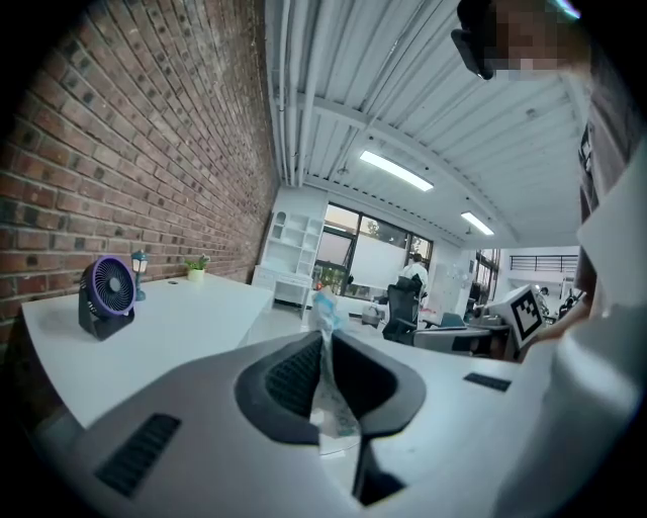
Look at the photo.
Quick sanity check: the spot at column 380, row 199 more than 2 metres out from the camera? (Y/N)
Answer:
Y
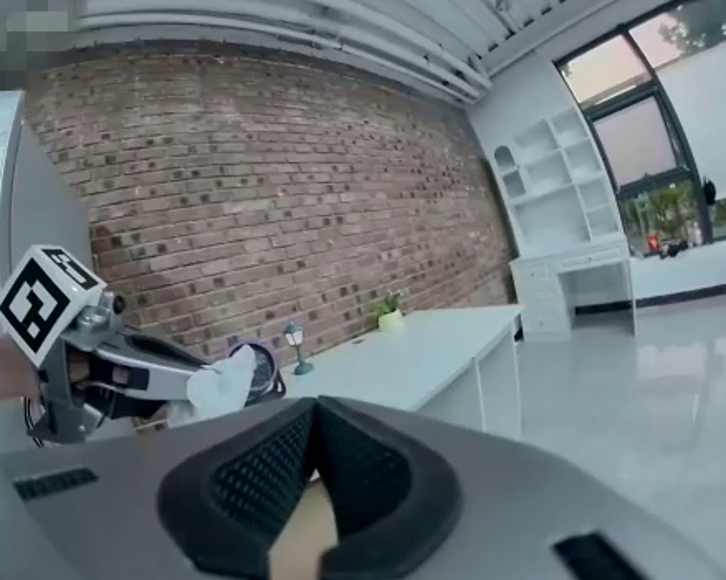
Quick sanity check: the spot at column 240, row 70 more than 2 metres out from the camera? (Y/N)
Answer:
N
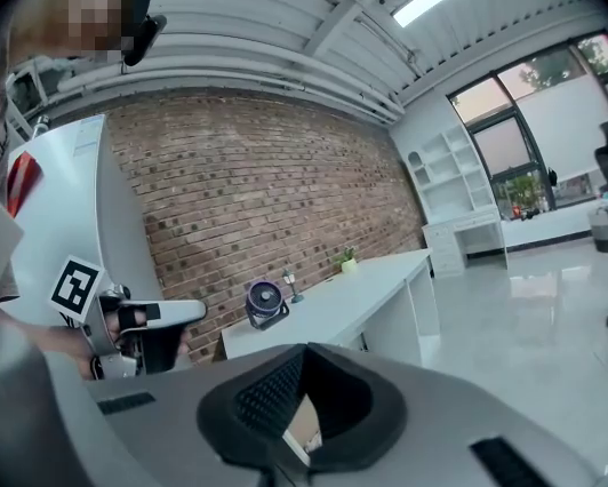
Quick sanity check: the spot at column 256, row 344 more than 0.3 metres out from the camera? (Y/N)
Answer:
Y
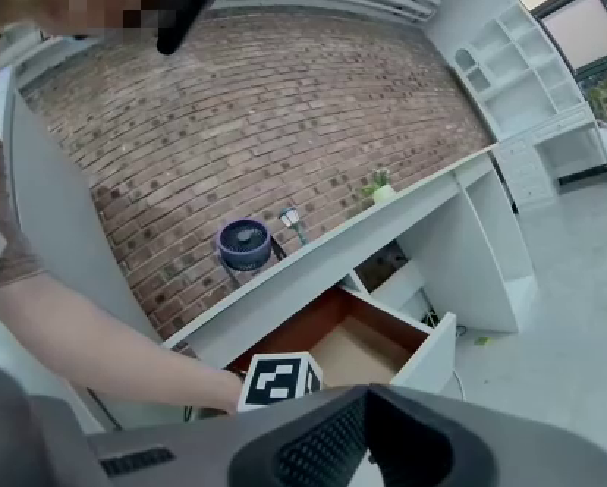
Quick sanity check: the spot at column 242, row 248 more than 0.91 metres out from the camera? (Y/N)
Answer:
N
